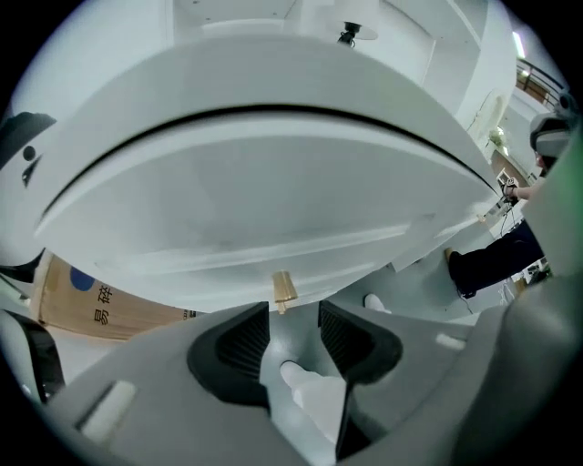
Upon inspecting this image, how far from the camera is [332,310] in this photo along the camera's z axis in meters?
0.090

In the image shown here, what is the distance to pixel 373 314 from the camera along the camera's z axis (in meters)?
0.070

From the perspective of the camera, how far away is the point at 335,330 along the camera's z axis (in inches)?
3.33

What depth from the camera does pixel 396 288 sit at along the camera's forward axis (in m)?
0.711

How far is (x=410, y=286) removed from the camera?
0.717 meters

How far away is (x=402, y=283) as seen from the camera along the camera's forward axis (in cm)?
72.5
